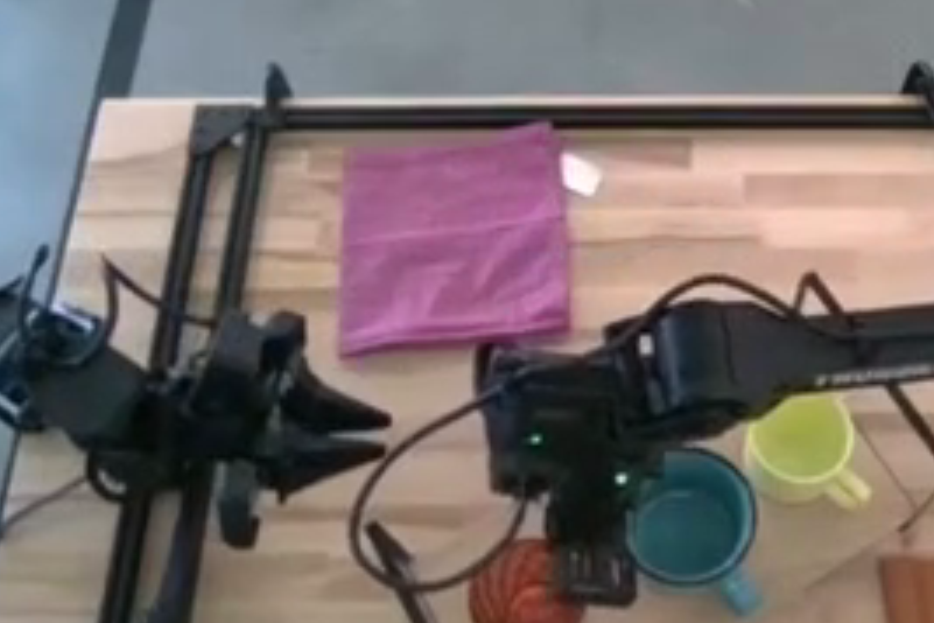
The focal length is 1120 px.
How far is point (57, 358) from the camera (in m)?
0.677
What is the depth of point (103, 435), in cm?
68.7
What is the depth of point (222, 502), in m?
0.700
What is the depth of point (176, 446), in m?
0.749
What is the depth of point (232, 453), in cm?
75.6
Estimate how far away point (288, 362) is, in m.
0.831
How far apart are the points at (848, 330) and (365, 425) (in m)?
0.358
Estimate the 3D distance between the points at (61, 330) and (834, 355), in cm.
51.3
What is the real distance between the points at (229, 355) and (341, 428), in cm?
11.9
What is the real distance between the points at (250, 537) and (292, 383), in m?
0.126
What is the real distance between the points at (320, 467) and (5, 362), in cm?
21.7
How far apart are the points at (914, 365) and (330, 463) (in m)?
0.401
